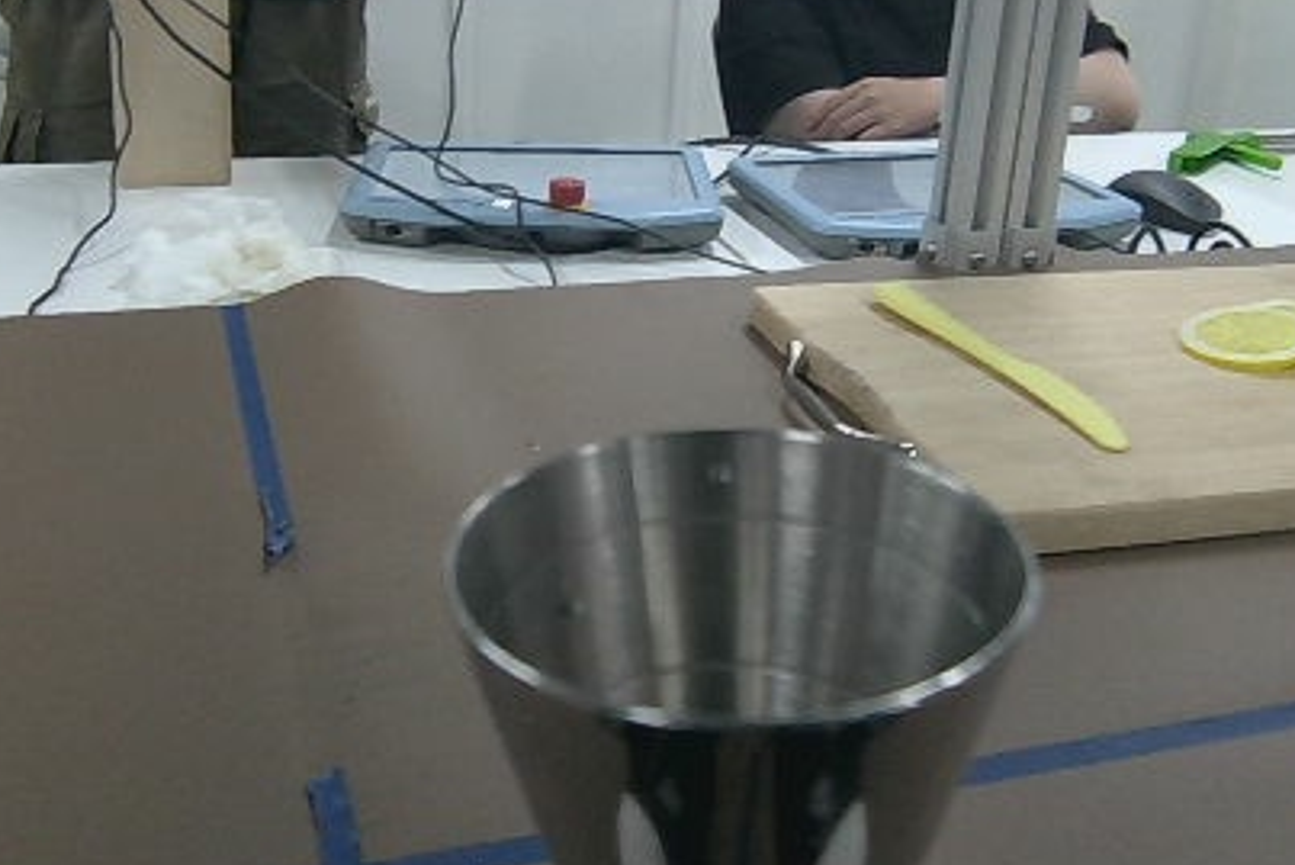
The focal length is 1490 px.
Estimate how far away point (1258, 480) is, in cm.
53.4
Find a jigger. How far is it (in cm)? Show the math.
Location: (721, 795)
Edges: (502, 733), (975, 733)
Size in the image = 975 − 502 = 473 px
Physical size ≈ 5.6 cm
Distance = focal length × physical size / size in the image = 1490 × 5.6 / 473 = 17.6 cm
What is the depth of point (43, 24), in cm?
150.3
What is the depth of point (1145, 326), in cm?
68.7
